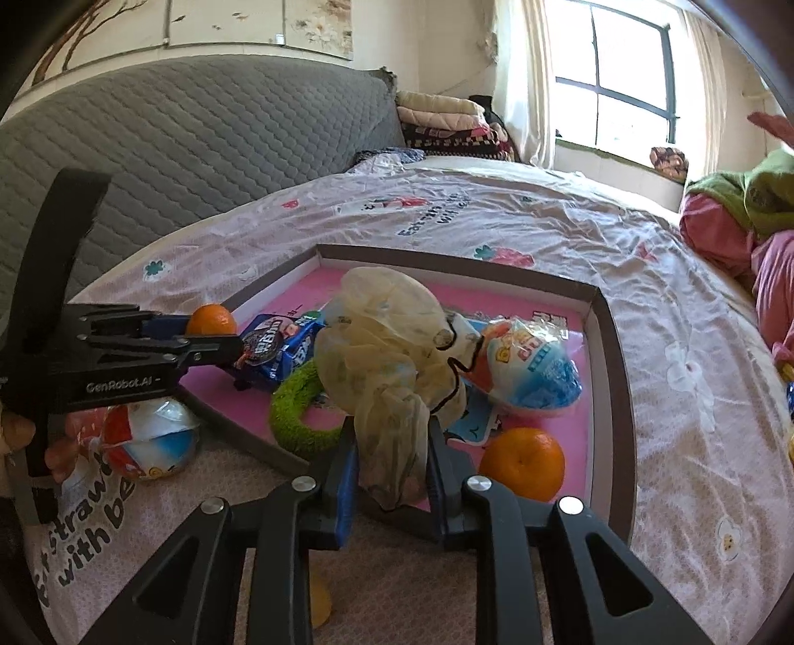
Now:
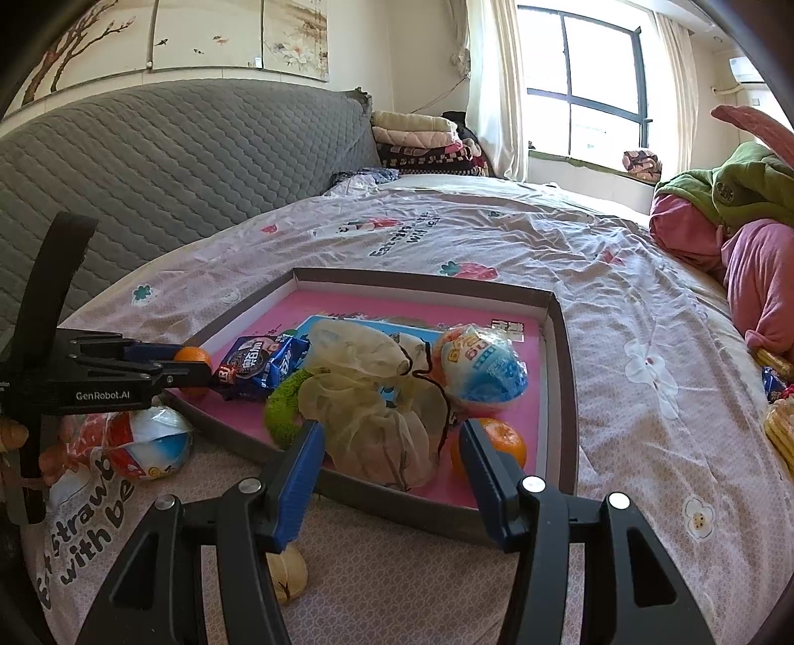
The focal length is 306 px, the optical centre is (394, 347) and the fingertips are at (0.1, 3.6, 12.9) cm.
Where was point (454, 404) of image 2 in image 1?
[499, 408]
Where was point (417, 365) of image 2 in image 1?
[455, 354]
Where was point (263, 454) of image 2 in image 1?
[276, 456]
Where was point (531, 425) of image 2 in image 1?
[579, 435]
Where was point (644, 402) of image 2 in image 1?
[687, 412]
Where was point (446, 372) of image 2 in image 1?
[494, 373]
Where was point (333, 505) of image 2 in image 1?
[362, 520]
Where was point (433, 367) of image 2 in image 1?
[477, 366]
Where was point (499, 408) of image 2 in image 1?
[551, 415]
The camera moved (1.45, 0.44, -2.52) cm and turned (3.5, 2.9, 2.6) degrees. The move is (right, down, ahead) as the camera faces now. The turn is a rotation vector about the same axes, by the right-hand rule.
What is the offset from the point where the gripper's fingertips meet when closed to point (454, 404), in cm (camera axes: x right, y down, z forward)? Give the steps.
Match in image 1: (499, 408)
Lens distortion: too large to triangulate
Depth: about 16.9 cm
Right of the camera = (x - centre x) * depth / focal length = (454 - 394) * 16.9 / 306 = 3.3 cm
Down from the camera = (y - centre y) * depth / focal length = (404 - 347) * 16.9 / 306 = 3.1 cm
Offset = (right, down, depth) - fingertips = (3.3, 3.1, 16.9) - (0.1, 3.6, 12.9) = (3.2, -0.5, 4.0) cm
Between the fingers? no
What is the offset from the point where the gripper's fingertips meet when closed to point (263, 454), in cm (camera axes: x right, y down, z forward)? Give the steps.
Match in image 1: (276, 456)
Lens distortion: noticeable, but triangulation still works here
Without the rotation = (276, 456) rotated by (-3.5, -2.9, -2.6) degrees = (260, 486)
Shift in y = 486 - 454 = 32 px
Pixels from centre = 486 - 347 = 139 px
Depth = (focal length * move down - pixels from centre * move ahead) / shift = (306 * 0.44 - 139 * (-2.52)) / 32 = (134.64 - (-350.28)) / 32 = 484.92 / 32 = 15.2 cm
Right of the camera: about -7.3 cm
Down from the camera: about 6.0 cm
Offset = (right, down, depth) - fingertips = (-7.3, 6.0, 15.2) - (0.1, 3.6, 12.9) = (-7.4, 2.4, 2.3) cm
Between the fingers? no
